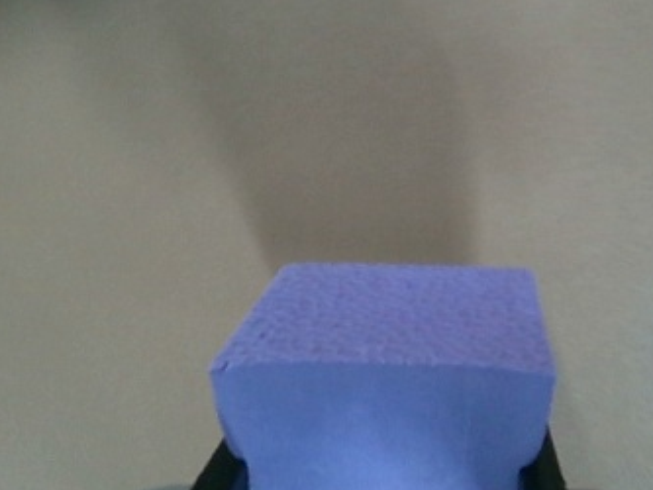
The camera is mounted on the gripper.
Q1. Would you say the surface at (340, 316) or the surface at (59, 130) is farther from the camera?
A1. surface at (59, 130)

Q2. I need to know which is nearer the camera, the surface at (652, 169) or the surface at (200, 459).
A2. surface at (652, 169)

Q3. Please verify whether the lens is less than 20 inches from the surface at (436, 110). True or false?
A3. true

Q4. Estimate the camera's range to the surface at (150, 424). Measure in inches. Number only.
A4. 11.2

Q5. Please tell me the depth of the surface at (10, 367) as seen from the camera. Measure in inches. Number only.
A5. 11.5

